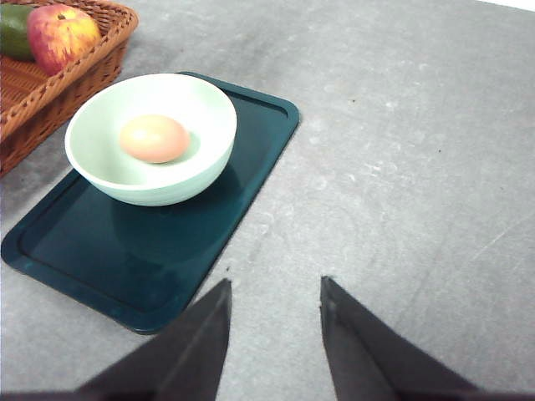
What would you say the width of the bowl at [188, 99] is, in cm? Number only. 12.7
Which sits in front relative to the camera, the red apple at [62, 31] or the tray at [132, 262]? tray
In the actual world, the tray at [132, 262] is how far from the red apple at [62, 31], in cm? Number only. 24.2
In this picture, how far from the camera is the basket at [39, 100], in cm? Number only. 31.9
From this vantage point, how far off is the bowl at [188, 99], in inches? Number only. 13.7
